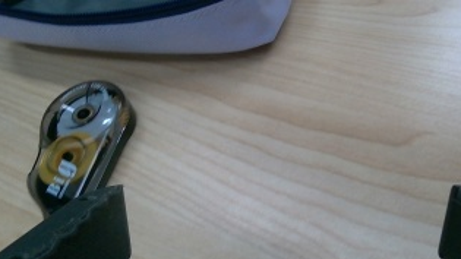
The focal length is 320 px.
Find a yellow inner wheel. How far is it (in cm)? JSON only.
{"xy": [73, 149], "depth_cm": 15.9}
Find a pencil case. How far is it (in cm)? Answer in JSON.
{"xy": [122, 25], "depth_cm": 16.9}
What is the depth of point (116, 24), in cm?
17.0
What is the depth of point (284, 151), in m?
0.156
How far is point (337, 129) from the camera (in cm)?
15.7
